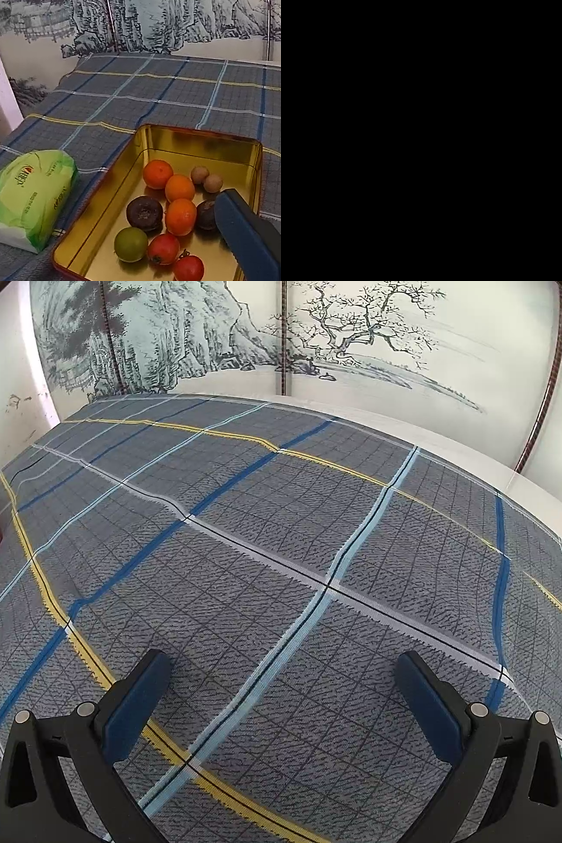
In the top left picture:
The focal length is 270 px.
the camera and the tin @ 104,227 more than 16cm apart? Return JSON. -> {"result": true}
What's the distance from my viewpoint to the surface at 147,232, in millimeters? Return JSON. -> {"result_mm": 301}
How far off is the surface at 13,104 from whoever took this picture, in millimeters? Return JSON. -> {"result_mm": 1083}
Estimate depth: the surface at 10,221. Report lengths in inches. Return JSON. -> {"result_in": 10.1}
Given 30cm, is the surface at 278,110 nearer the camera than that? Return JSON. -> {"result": false}
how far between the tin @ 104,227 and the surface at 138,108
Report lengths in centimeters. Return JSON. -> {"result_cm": 27.0}
